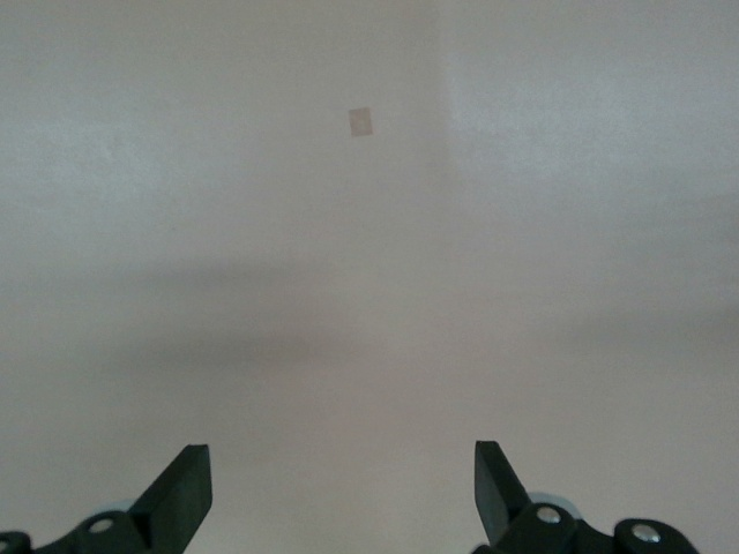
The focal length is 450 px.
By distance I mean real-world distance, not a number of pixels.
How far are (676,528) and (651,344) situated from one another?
258mm

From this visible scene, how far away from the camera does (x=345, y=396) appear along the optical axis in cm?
55.9

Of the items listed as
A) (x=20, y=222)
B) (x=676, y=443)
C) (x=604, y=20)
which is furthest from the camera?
(x=676, y=443)

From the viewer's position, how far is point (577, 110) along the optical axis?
0.489 metres

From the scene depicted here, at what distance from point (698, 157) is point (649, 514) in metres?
0.451

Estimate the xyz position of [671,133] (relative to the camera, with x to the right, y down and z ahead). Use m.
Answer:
(0.331, -0.165, 0.492)

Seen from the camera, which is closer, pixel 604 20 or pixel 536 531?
pixel 536 531

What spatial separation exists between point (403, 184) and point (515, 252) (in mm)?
152

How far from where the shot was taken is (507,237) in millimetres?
517

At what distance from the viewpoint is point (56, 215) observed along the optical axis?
52.4cm

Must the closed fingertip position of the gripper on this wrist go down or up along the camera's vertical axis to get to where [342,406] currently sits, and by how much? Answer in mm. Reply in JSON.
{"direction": "down", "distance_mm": 94}

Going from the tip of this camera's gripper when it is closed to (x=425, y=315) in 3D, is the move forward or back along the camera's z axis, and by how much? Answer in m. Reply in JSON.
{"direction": "forward", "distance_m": 0.373}

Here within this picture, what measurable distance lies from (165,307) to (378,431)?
0.304 meters

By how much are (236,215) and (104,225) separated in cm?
15.9

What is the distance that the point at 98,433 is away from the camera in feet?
1.888

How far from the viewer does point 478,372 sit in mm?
549

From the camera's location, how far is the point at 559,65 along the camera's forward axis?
482mm

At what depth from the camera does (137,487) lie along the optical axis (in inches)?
23.20

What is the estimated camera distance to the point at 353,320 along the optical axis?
1.772 feet

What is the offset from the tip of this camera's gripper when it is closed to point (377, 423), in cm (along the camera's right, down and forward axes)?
(1.5, 11.6, 40.0)

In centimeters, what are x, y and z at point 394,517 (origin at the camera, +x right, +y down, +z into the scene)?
(2.8, 31.2, 58.9)

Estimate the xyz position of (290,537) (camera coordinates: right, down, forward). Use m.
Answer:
(-0.111, 0.344, 0.599)

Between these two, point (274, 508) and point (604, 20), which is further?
point (274, 508)

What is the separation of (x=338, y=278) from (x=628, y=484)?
457mm

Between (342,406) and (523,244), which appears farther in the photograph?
(342,406)

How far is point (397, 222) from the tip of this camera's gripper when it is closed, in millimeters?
378

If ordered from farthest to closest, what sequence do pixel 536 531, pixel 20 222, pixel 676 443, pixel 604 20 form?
pixel 676 443, pixel 20 222, pixel 604 20, pixel 536 531
